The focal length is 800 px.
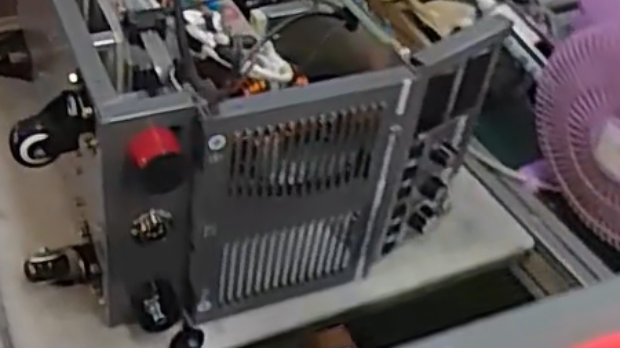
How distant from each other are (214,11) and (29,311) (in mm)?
383

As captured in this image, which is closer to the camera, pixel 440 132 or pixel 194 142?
pixel 194 142

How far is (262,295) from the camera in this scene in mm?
885

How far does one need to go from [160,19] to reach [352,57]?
0.206m

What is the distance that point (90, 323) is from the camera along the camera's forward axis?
0.834 metres

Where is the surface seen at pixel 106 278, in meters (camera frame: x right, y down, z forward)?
(-0.210, 0.108, 0.819)

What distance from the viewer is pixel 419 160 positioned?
878mm

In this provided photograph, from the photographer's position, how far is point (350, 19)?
0.840 metres

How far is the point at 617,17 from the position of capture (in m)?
0.903

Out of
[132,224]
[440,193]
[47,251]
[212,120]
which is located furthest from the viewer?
[440,193]

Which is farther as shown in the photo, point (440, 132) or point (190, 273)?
point (440, 132)

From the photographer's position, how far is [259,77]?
0.787 m

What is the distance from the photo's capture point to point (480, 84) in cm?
86.9

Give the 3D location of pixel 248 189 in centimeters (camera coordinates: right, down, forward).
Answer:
(-6.0, 1.4, 77.5)

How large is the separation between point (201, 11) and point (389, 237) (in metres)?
0.330

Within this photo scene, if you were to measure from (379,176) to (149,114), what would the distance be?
0.259 meters

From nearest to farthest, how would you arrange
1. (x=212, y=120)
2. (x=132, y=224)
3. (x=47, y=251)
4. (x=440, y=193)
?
(x=212, y=120) < (x=132, y=224) < (x=47, y=251) < (x=440, y=193)

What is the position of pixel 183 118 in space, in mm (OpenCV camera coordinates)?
(-107, -47, 672)

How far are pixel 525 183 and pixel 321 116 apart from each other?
18.11 inches

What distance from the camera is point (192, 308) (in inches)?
33.21

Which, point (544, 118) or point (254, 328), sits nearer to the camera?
point (254, 328)

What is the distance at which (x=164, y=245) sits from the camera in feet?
2.569

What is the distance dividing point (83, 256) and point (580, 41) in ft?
1.929
